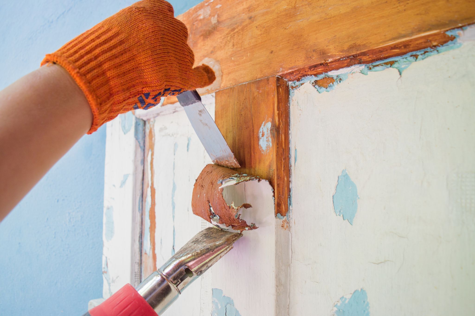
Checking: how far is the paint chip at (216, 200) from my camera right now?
About 31.9 cm
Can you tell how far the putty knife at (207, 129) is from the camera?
About 34.5 cm
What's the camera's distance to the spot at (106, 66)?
About 26.5 cm
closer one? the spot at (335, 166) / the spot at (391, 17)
The spot at (391, 17)
